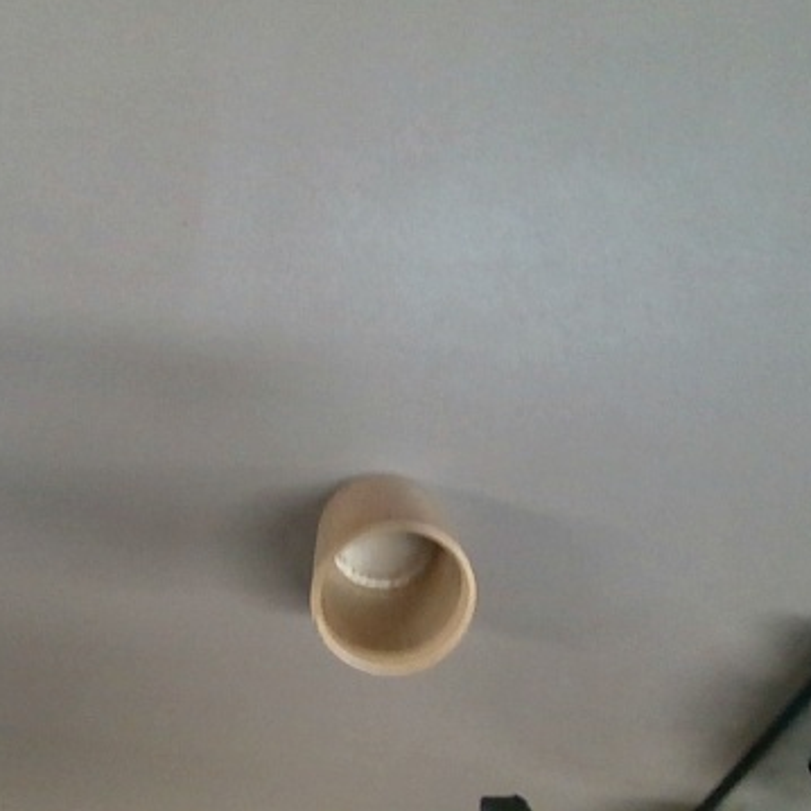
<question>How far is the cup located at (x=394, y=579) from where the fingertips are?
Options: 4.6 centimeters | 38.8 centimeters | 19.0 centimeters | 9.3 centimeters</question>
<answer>38.8 centimeters</answer>
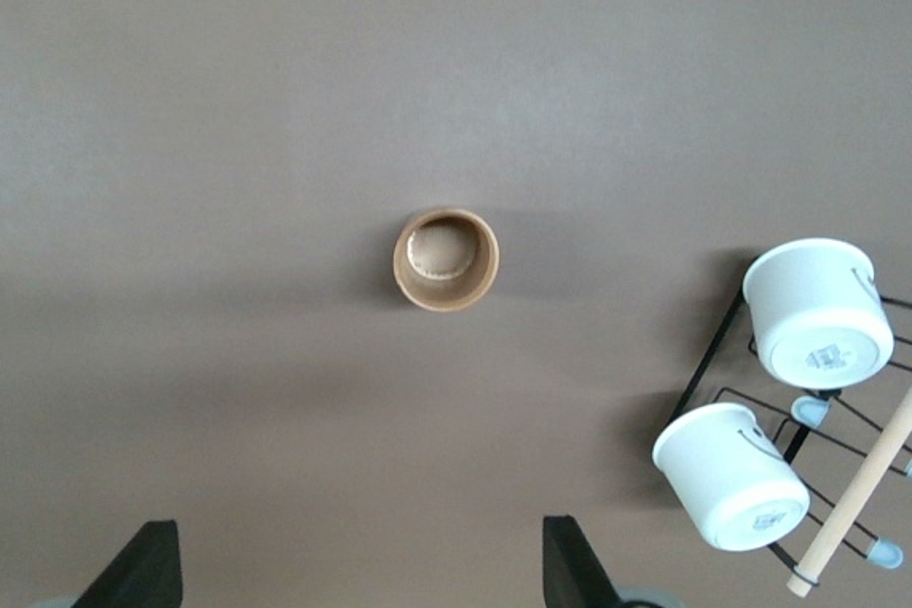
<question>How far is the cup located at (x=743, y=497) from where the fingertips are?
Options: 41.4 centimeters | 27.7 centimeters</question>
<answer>41.4 centimeters</answer>
